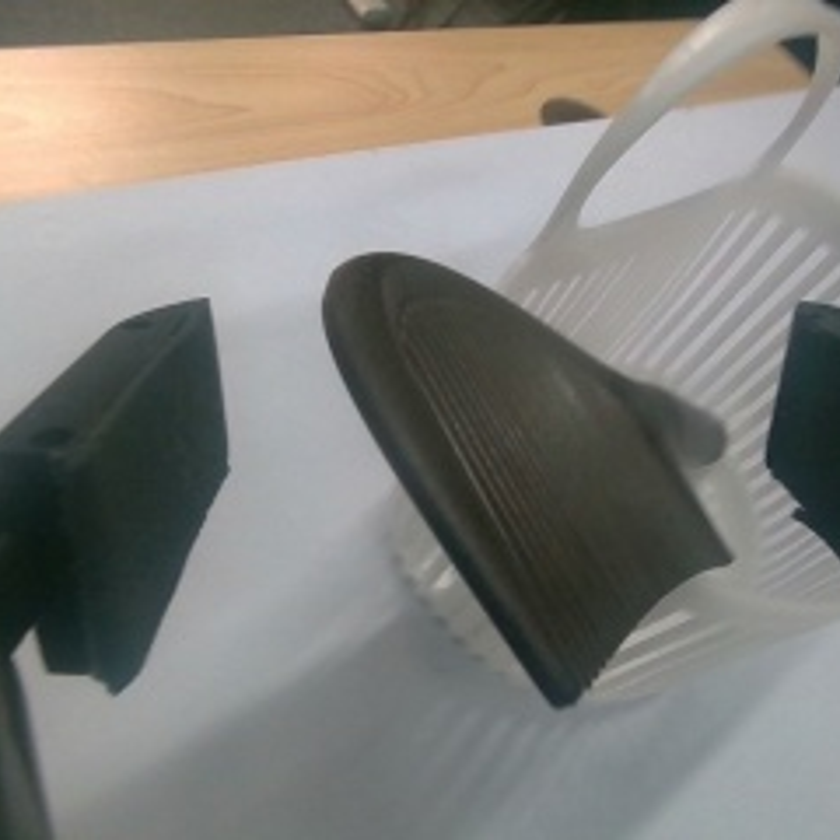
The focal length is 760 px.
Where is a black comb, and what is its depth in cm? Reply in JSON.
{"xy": [572, 554], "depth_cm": 7.5}
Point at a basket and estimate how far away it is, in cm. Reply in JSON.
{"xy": [638, 288], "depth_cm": 20.6}
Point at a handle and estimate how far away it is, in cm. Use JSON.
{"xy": [722, 47], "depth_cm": 12.8}
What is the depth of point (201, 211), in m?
0.25
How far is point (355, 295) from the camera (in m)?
0.07
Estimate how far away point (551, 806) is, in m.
0.19
